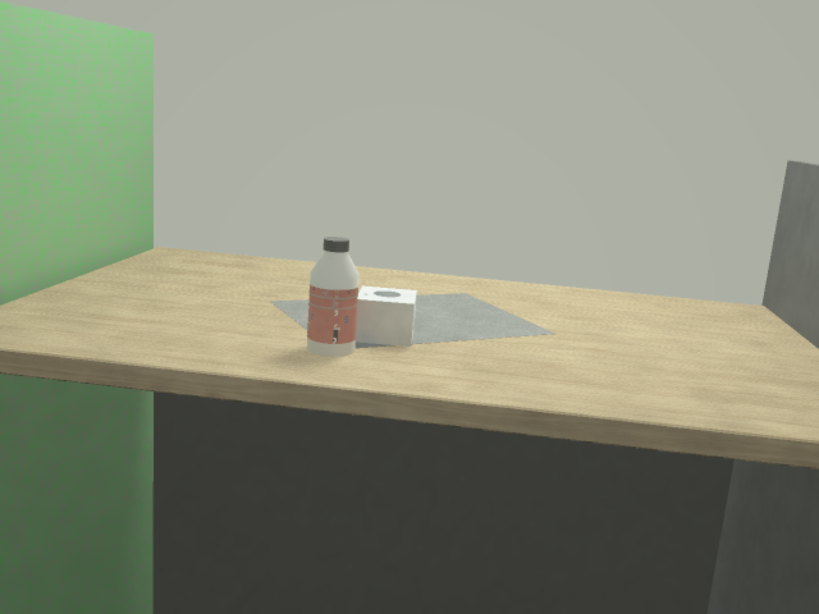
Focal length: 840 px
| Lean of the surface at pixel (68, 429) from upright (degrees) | 0 |
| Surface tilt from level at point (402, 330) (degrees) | 90 |
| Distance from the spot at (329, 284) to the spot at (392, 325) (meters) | 0.11 |
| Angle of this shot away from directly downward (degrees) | 76 |
